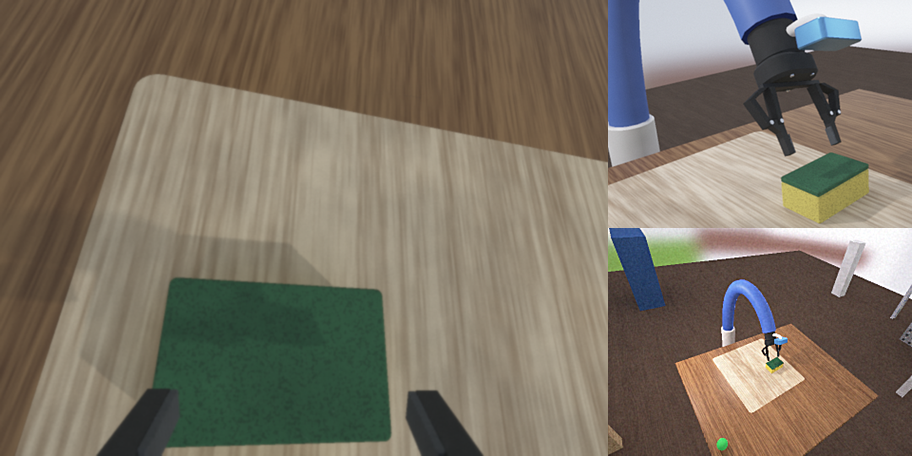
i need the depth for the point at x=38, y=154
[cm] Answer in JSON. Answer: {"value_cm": 17.6}
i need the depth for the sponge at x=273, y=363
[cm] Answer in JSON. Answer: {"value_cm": 12.7}
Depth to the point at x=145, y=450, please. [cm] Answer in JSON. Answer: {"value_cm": 7.9}
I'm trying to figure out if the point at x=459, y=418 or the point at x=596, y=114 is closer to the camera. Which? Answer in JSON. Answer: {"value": "point at x=459, y=418"}
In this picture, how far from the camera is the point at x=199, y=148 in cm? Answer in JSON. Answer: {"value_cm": 19.6}
